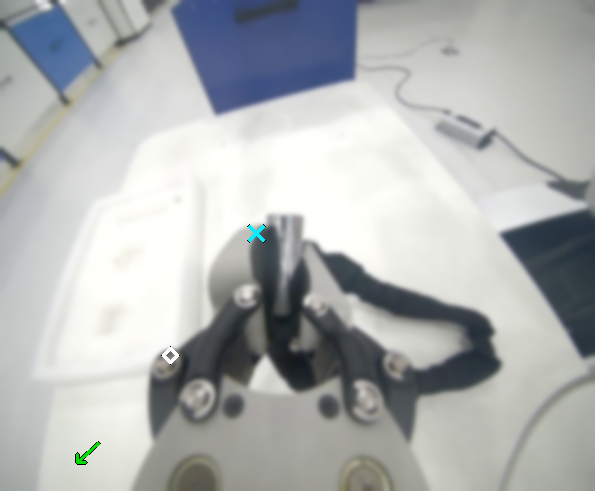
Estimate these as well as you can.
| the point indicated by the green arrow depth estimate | 21.3 centimeters |
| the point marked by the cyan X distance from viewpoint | 10.9 centimeters |
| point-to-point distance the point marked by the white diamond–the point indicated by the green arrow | 31.3 centimeters |
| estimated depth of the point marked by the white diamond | 7.4 centimeters |
